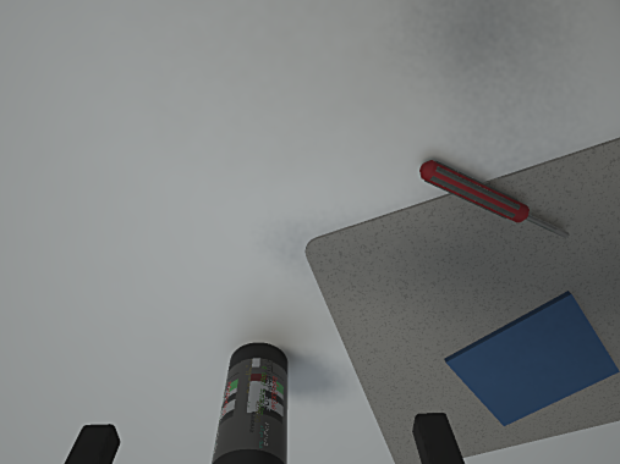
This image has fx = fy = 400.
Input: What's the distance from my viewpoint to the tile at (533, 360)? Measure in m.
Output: 0.295 meters
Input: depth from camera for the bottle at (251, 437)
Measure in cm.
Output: 22.1 centimeters
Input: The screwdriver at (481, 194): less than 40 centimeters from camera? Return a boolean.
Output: true
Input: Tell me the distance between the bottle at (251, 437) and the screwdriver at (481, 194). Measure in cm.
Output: 18.4 centimeters
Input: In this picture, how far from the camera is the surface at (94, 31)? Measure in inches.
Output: 7.3 inches
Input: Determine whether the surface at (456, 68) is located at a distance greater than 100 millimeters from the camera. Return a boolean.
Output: true
